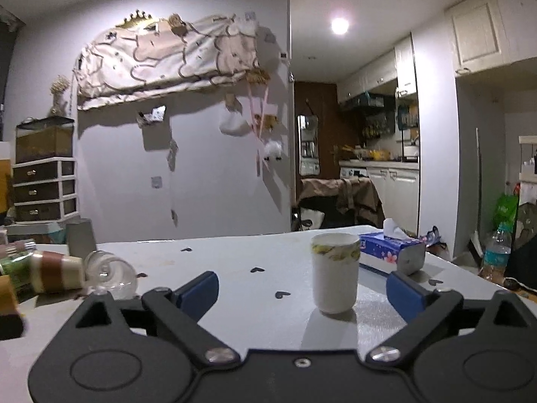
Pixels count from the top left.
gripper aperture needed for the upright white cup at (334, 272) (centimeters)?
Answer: 5.9 cm
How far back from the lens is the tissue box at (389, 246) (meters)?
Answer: 0.456 m
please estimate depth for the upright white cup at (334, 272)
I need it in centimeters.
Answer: 34.1 cm
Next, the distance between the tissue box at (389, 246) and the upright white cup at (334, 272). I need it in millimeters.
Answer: 157 mm
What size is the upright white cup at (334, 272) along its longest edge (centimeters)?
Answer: 11.1 cm
